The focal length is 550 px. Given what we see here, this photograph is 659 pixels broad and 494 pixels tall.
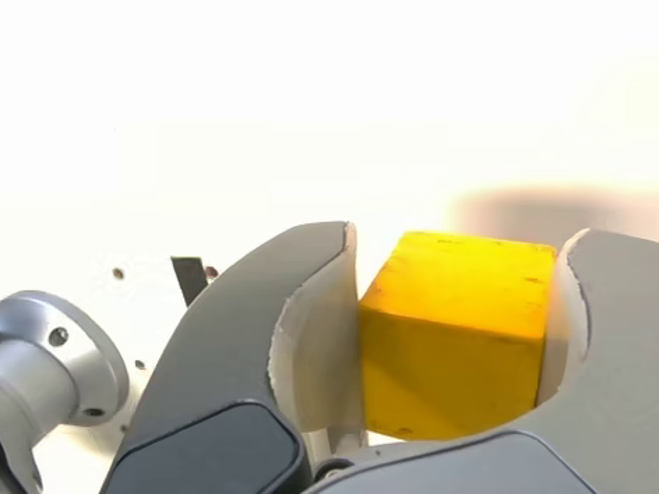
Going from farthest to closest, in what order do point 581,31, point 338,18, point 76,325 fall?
1. point 76,325
2. point 338,18
3. point 581,31

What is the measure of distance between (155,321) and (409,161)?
0.620ft

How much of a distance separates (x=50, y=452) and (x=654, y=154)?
47.0cm

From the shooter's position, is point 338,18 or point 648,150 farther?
point 338,18

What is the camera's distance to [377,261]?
0.264 metres

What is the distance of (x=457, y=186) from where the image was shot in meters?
0.235

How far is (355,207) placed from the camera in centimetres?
25.5

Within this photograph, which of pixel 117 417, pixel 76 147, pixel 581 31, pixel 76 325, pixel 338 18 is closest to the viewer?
pixel 581 31

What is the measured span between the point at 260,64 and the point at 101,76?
0.087 meters

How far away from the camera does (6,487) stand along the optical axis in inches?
11.83

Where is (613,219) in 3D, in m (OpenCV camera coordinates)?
(0.116, -0.011, 0.217)

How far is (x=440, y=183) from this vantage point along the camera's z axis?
0.237 m

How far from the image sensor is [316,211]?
0.864 ft

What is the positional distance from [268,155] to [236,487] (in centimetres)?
21.0

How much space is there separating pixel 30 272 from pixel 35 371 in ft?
0.211

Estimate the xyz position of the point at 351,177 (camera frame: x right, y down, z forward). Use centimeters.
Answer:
(1.0, -3.1, 25.0)

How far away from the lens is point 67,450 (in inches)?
16.99

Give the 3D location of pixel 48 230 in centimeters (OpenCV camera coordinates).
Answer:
(-16.7, -0.9, 33.2)

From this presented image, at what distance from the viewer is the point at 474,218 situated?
23.8cm

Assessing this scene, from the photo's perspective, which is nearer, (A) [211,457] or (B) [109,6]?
(A) [211,457]

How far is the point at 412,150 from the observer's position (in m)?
0.235

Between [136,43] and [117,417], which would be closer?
[136,43]

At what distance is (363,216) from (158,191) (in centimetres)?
11.2
